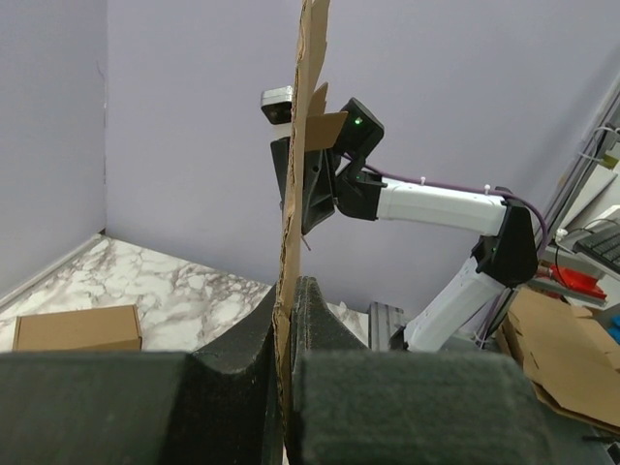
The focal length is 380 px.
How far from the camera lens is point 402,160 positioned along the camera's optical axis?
0.83 meters

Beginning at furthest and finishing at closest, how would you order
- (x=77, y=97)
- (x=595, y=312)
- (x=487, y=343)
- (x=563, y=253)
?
(x=595, y=312)
(x=487, y=343)
(x=563, y=253)
(x=77, y=97)

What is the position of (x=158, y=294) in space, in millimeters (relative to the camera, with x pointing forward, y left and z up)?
(846, 347, -126)

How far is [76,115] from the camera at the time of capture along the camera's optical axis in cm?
78.6

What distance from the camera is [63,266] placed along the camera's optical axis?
0.84 m

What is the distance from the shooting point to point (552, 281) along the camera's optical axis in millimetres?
1312

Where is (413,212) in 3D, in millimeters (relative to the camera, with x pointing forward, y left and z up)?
(555, -145, 37)

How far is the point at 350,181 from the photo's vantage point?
0.54m

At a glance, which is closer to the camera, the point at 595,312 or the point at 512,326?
the point at 512,326

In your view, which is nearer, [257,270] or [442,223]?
[442,223]

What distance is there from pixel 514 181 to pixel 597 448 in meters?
0.58

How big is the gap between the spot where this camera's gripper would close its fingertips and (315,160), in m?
0.32

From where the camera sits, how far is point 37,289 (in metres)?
0.76

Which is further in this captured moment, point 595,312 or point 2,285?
point 595,312

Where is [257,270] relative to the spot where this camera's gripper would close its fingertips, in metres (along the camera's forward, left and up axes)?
(0.868, 0.144, -0.070)

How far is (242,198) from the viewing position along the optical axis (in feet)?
3.07

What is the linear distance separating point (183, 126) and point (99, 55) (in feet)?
0.71

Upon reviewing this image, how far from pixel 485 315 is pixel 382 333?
0.951 feet

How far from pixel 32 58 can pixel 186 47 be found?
0.910 ft

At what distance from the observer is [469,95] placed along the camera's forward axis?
2.485ft

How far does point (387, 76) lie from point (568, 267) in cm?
62.4

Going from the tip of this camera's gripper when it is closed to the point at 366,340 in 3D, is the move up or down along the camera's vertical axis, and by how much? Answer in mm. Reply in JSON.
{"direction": "down", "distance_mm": 225}

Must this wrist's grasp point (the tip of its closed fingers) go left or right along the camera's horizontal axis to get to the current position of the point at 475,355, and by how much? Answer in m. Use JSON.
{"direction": "right", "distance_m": 0.022}

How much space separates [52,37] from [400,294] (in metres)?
0.92

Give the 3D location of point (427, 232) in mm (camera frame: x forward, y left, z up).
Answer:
(914, -275, 14)

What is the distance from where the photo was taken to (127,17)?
78.0cm

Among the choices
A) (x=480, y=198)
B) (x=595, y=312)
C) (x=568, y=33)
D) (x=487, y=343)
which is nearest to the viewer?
(x=480, y=198)
